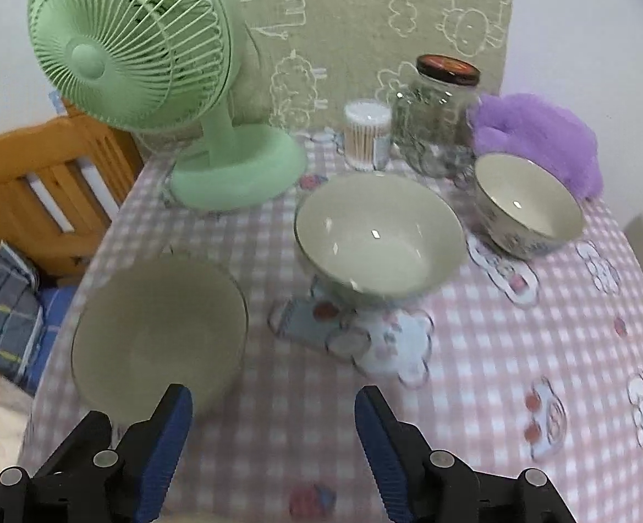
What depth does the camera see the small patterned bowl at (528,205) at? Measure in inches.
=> 12.5 inches
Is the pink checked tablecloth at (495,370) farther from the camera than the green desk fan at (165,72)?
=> Yes
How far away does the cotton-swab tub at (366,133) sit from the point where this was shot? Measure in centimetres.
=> 36.1 centimetres
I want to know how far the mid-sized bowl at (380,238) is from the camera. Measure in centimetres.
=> 29.1 centimetres
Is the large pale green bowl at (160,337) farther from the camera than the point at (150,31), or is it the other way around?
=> The large pale green bowl at (160,337)
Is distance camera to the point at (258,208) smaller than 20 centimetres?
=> No
